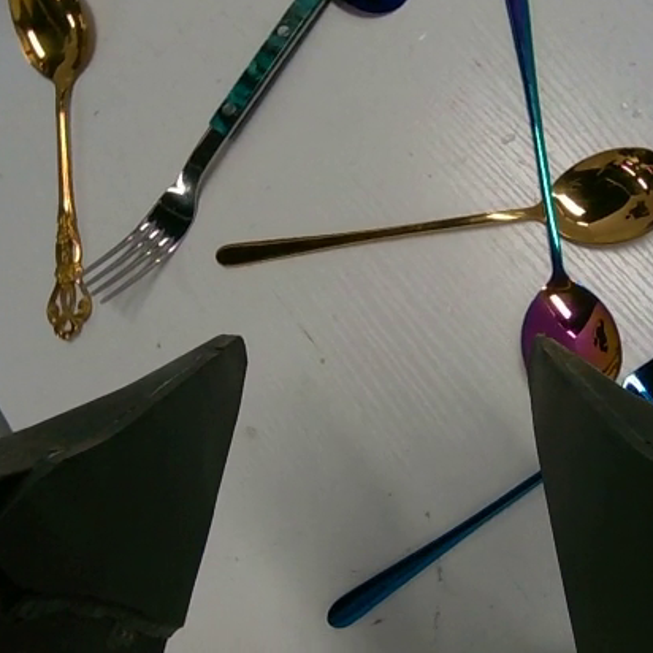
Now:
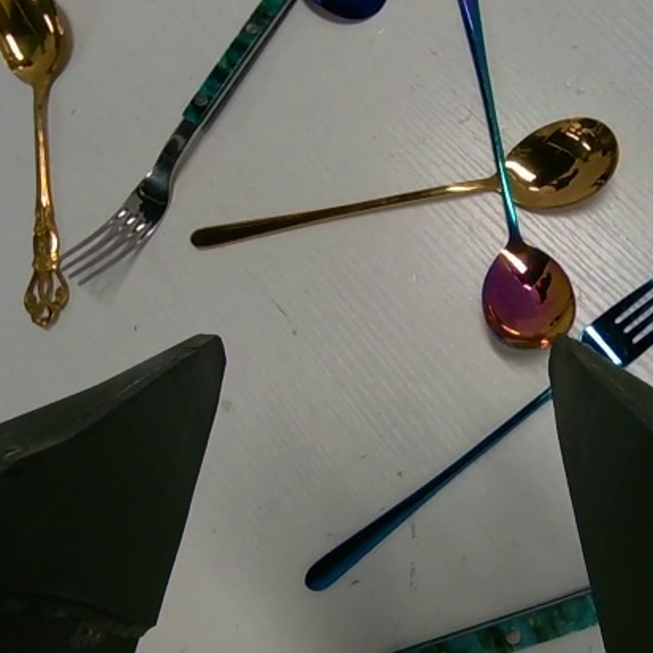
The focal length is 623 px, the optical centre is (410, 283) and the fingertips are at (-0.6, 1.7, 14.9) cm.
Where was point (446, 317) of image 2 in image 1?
[481, 354]
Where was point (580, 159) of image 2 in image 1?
[635, 196]
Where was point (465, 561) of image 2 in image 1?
[491, 610]
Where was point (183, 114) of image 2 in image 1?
[210, 123]
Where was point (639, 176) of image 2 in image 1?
out of view
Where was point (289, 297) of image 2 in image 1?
[317, 323]
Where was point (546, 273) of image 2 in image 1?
[592, 320]
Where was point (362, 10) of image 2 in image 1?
[386, 2]
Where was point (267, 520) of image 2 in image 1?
[290, 552]
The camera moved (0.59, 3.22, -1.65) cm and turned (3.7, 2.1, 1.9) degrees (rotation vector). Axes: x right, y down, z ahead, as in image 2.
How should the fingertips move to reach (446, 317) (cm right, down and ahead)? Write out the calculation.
Match in image 1: (481, 354)
Lens distortion: small
Corrected for the turn = (481, 354) rotated by (-3.7, -2.1, -1.9) degrees = (462, 393)
Shift in y = 393 - 317 = 76 px
Pixels from centre = 393 - 283 = 110 px
Depth = (focal length * move down - pixels from centre * move ahead) / shift = (623 * 3.22 - 110 * (-1.65)) / 76 = (2006.06 - (-181.5)) / 76 = 2187.56 / 76 = 28.8 cm
Right of the camera = (x - centre x) * depth / focal length = (446 - 410) * 28.8 / 623 = 1.7 cm
Down from the camera = (y - centre y) * depth / focal length = (317 - 283) * 28.8 / 623 = 1.6 cm
Offset = (right, down, depth) - fingertips = (1.7, 1.6, 28.8) - (-0.6, 1.7, 14.9) = (2.3, -0.1, 13.9) cm
Would the fingertips close on that exact spot? no
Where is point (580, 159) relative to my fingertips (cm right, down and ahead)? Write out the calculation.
Match in image 1: (635, 196)
Lens distortion: small
Corrected for the turn = (635, 196) rotated by (-3.7, -2.1, -1.9) degrees = (606, 231)
Shift in y = 231 - 159 = 72 px
Pixels from centre = 231 - 283 = -52 px
Depth = (focal length * move down - pixels from centre * move ahead) / shift = (623 * 3.22 - (-52) * (-1.65)) / 72 = (2006.06 - 85.8) / 72 = 1920.26 / 72 = 26.7 cm
Right of the camera = (x - centre x) * depth / focal length = (580 - 410) * 26.7 / 623 = 7.3 cm
Down from the camera = (y - centre y) * depth / focal length = (159 - 283) * 26.7 / 623 = -5.3 cm
Offset = (right, down, depth) - fingertips = (7.3, -5.3, 26.7) - (-0.6, 1.7, 14.9) = (7.9, -7.0, 11.8) cm
Would the fingertips close on that exact spot? no
